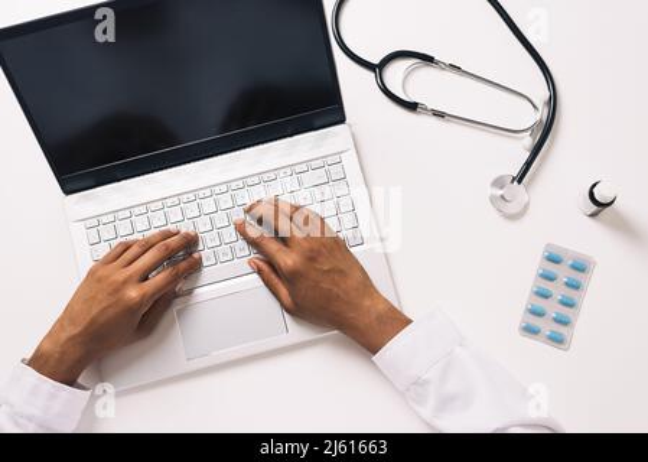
**Question:** distance camera the laptop keyboard seen at (230, 208)
Answer in centimetres.
**Answer:** approx. 96.3 centimeters

**Question:** open gripper how much for the stethoscope chest piece seen at (508, 197)? Answer in centimetres.
**Answer:** approx. 4.7 centimeters

**Question:** How long is the blister pack of pills seen at (557, 296), measured along its longest visible side? Answer in centimetres.
**Answer:** approx. 10.2 centimeters

**Question:** Range to the white sleeve cuff seen at (417, 350)? Answer in centimetres.
**Answer:** approx. 91.9 centimeters

**Question:** Judging by the image, how wide do you think the blister pack of pills seen at (557, 296) is? Answer in centimetres.
**Answer:** approx. 5.6 centimeters

**Question:** what is distance of the blister pack of pills seen at (557, 296) to the camera
Answer in centimetres.
**Answer:** approx. 95.0 centimeters

**Question:** What is the longest dimension of the laptop keyboard seen at (230, 208)? Answer in centimetres.
**Answer:** approx. 28.4 centimeters

